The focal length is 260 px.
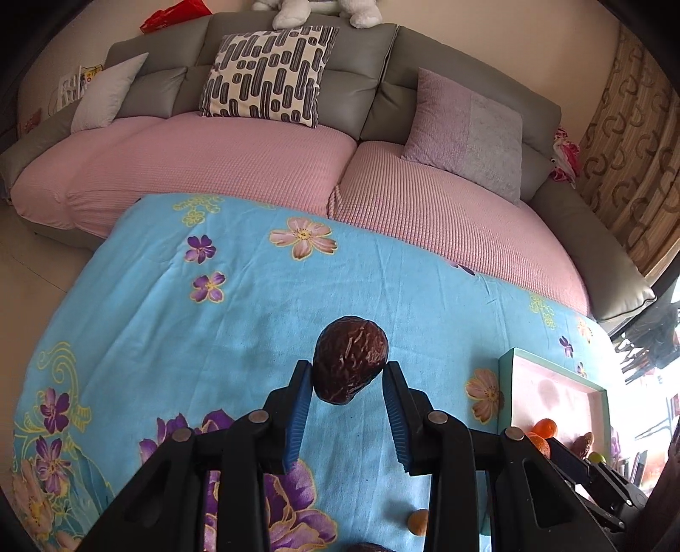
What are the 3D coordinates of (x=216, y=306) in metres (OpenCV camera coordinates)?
(-0.133, 0.007, 0.247)

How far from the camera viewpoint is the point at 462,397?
0.254 m

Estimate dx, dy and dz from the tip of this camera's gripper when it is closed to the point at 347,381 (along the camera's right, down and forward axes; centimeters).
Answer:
(0.2, 0.1, -1.9)

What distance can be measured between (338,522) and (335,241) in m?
0.322

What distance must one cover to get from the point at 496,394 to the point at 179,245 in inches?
16.99

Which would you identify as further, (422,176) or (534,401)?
(422,176)

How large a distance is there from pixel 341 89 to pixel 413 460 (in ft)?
3.104

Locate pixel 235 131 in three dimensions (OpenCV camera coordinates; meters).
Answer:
(-0.276, -0.424, 0.518)

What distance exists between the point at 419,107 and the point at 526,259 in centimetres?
54.4

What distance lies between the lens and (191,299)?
0.243 metres

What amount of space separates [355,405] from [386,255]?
8.22 inches

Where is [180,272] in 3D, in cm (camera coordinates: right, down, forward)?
(-18.8, -3.0, 25.6)

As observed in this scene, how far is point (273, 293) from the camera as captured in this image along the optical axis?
27.4 cm

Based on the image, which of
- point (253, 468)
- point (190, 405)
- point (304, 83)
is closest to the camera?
point (253, 468)

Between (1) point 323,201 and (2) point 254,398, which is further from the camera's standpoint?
(1) point 323,201

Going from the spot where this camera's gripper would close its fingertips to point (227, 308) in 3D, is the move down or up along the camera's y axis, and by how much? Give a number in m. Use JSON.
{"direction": "up", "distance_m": 0.025}

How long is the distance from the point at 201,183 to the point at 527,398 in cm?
62.6

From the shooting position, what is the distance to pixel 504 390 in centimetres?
25.3

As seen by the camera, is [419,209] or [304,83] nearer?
[419,209]

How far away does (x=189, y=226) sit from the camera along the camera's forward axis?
0.973 ft

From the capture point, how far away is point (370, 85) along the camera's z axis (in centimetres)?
67.3

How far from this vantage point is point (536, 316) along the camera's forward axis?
370 millimetres

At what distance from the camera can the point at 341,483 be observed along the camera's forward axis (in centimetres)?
17.7

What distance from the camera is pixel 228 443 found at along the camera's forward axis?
0.061 metres

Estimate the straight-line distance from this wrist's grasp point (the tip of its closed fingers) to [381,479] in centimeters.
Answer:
13.8

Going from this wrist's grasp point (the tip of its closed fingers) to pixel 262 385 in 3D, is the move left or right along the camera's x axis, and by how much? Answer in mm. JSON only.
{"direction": "left", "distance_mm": 73}

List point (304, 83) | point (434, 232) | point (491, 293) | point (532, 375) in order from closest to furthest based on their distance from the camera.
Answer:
point (532, 375) → point (491, 293) → point (434, 232) → point (304, 83)
